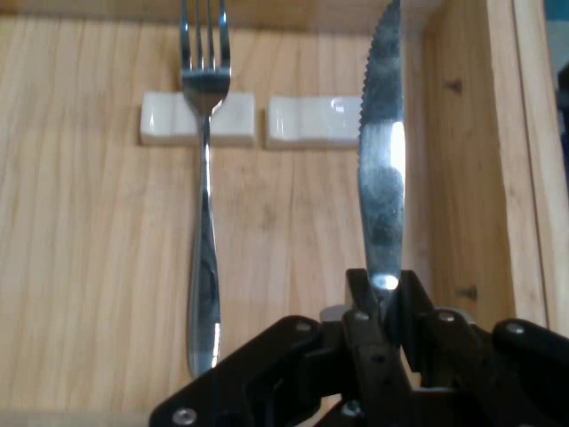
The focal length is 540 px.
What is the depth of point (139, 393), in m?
0.312
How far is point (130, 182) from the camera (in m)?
0.350
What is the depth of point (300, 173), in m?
0.359
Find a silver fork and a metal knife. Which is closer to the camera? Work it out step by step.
Silver fork: pixel (206, 84), depth ≈ 34.9 cm
Metal knife: pixel (382, 131), depth ≈ 17.2 cm
Comparison: 17.2 < 34.9
Closer to the camera: metal knife
